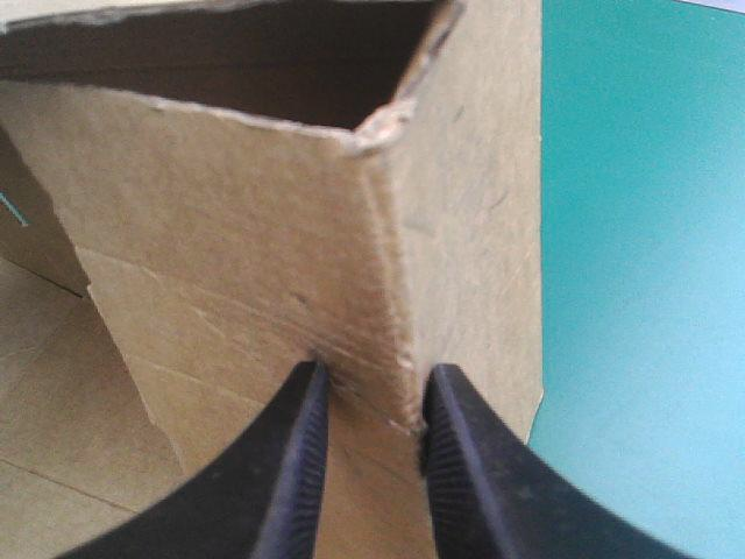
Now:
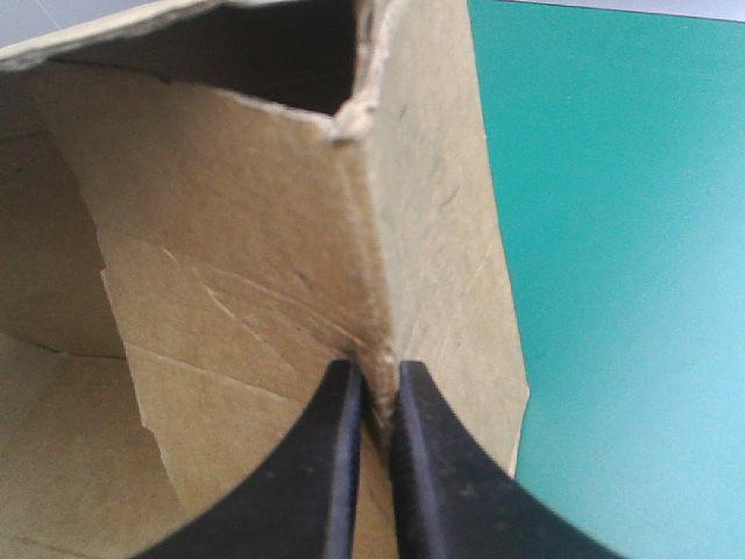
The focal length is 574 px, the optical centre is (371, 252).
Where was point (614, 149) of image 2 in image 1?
[624, 155]
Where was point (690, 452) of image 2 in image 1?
[677, 443]
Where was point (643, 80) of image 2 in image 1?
[656, 91]
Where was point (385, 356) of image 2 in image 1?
moved
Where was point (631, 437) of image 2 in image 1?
[623, 425]
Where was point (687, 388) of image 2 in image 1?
[678, 384]
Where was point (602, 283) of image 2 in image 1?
[605, 281]
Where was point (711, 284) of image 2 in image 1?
[707, 291]
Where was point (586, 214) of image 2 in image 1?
[594, 215]
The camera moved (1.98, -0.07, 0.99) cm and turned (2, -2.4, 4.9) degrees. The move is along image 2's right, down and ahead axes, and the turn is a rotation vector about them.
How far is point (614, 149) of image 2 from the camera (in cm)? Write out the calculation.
Match in image 1: (624, 155)
Lens distortion: small
Without the rotation = (624, 155) rotated by (-2, 2.4, -4.9) degrees = (643, 151)
Parallax in x = 643 - 614 = 29 px
Pixels from centre = 643 - 371 = 272 px
Depth = (focal length * move right - pixels from centre * move ahead) / parallax = (574 * 1.98 - 272 * 0.99) / 29 = (1136.52 - 269.28) / 29 = 867.24 / 29 = 29.9 cm
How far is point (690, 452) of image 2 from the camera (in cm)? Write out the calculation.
Match in image 1: (677, 443)
Lens distortion: small
Without the rotation = (677, 443) rotated by (-2, 2.4, -4.9) degrees = (729, 441)
Parallax in x = 729 - 690 = 39 px
Pixels from centre = 729 - 371 = 358 px
Depth = (focal length * move right - pixels from centre * move ahead) / parallax = (574 * 1.98 - 358 * 0.99) / 39 = (1136.52 - 354.42) / 39 = 782.1 / 39 = 20.1 cm
